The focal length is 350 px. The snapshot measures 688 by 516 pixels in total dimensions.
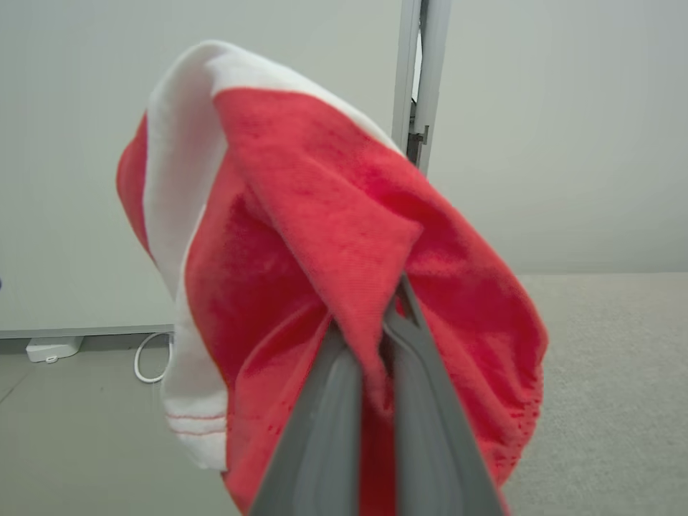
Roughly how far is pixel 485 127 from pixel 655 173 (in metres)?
0.420

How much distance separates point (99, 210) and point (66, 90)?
198 mm

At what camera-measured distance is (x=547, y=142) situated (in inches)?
25.32

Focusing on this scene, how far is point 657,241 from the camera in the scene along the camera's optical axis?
76.8 centimetres

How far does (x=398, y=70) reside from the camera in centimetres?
57.9

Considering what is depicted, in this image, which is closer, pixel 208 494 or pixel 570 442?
pixel 570 442

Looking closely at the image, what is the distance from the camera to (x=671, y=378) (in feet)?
0.876

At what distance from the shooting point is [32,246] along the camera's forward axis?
2.240ft

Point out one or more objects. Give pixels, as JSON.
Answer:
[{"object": "red cloth", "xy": [284, 251]}]

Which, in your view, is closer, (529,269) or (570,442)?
(570,442)

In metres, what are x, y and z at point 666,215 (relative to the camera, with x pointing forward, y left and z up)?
(0.733, -0.756, 0.100)

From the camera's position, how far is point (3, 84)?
555 mm

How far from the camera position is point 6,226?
2.170ft

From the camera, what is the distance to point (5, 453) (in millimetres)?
611

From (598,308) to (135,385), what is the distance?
2.709 feet

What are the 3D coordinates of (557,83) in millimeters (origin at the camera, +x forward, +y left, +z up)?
(590, -386, 318)

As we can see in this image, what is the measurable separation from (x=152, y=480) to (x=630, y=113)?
3.516 ft

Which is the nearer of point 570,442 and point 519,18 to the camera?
point 570,442
